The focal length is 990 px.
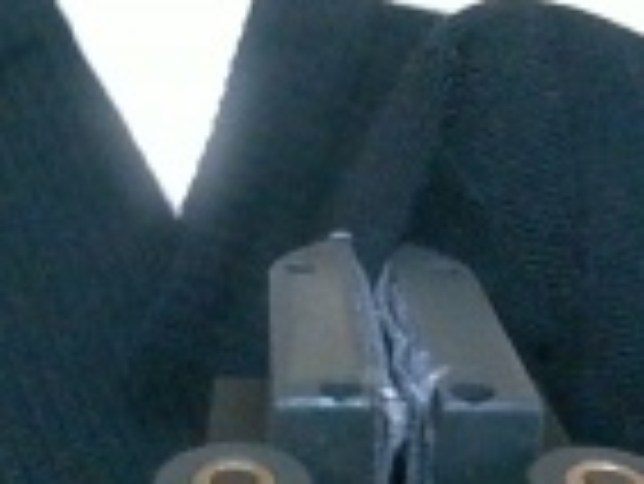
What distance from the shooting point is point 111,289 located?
5.63 inches

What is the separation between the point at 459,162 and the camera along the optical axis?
0.15 meters

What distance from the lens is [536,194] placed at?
0.474 feet

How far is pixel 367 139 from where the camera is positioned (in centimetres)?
15.2

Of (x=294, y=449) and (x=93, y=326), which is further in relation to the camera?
(x=93, y=326)

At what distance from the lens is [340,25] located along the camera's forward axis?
0.534 ft

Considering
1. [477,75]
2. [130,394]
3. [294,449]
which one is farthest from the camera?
[477,75]

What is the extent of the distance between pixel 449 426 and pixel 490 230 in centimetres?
6.5

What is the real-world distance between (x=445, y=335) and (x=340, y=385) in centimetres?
1.3

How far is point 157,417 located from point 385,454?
2.22 inches

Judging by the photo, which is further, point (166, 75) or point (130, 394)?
point (166, 75)

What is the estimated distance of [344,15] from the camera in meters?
0.16

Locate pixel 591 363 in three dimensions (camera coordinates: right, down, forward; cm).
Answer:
(3.5, 1.6, 13.3)

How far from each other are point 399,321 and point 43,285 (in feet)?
0.23

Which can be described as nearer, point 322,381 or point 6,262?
point 322,381

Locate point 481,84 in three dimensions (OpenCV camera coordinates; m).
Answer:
(0.024, -0.024, 0.154)

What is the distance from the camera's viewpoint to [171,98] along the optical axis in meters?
0.16

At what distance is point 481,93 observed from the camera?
6.03 inches

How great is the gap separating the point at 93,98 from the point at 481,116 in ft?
0.20

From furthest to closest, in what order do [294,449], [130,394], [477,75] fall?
[477,75]
[130,394]
[294,449]

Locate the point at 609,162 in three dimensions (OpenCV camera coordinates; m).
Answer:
(0.043, -0.012, 0.153)

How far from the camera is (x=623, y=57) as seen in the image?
166 mm
